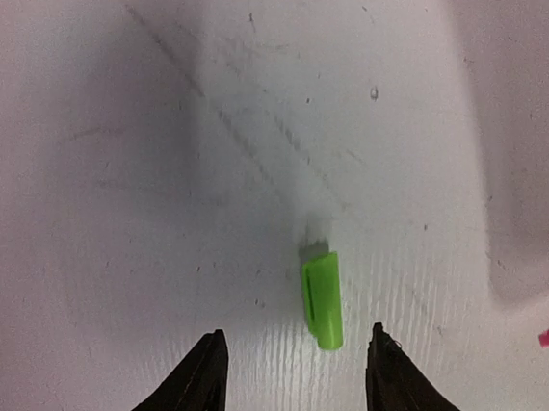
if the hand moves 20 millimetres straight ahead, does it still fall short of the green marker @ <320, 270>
Yep
